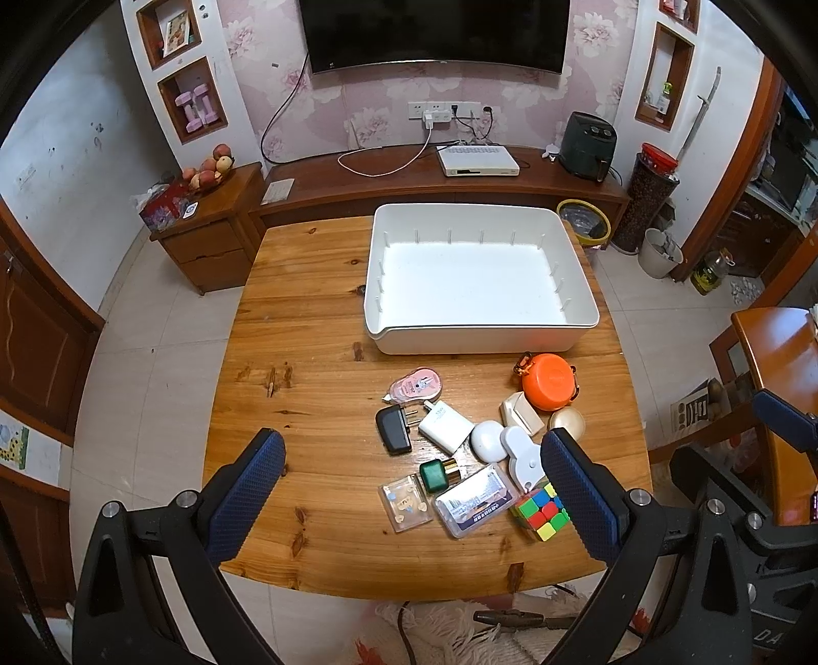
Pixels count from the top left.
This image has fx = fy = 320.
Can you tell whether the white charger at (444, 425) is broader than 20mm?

Yep

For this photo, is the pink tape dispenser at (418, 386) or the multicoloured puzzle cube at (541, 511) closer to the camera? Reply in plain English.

Of the pink tape dispenser at (418, 386) and the multicoloured puzzle cube at (541, 511), nearest the camera position is the multicoloured puzzle cube.

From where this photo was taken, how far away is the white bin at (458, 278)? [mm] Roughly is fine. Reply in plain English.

The white bin at (458, 278) has a depth from the camera of 493mm.

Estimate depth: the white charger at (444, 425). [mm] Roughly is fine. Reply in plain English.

The white charger at (444, 425) lies at roughly 355mm from the camera.

